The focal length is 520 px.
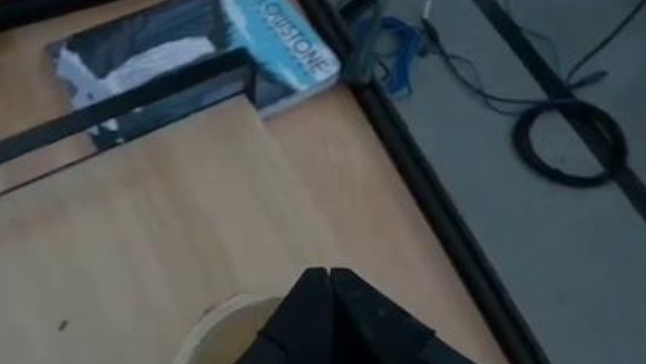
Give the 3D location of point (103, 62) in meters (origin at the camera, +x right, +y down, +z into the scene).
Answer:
(-0.190, -0.103, 0.435)

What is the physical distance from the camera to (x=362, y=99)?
18.11 inches

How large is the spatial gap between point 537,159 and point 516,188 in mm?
109

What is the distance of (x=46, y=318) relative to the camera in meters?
0.212

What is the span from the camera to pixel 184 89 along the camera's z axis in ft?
0.773

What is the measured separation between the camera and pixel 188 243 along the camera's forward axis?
237 millimetres

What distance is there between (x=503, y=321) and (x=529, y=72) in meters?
1.348

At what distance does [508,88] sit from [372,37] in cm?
118.6

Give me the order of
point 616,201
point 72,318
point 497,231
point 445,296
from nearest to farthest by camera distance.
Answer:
point 72,318, point 445,296, point 497,231, point 616,201

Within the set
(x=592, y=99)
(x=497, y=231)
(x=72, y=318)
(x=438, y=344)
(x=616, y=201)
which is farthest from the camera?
(x=592, y=99)

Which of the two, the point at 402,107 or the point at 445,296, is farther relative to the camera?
the point at 402,107

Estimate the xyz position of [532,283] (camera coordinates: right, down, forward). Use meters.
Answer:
(0.501, 0.246, 1.277)

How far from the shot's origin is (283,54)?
46.0 cm

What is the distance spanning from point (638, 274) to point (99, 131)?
1434 millimetres

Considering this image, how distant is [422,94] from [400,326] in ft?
4.758

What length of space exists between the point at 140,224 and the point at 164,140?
1.84 inches

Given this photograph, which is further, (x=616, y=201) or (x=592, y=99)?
(x=592, y=99)

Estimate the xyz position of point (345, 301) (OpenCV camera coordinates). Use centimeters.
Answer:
(0.4, 2.0, 8.6)

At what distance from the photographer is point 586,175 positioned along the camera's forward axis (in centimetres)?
144.7

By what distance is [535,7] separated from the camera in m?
1.707

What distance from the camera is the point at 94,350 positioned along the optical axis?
210 mm

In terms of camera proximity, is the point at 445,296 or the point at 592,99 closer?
the point at 445,296

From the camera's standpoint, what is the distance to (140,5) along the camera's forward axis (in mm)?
476
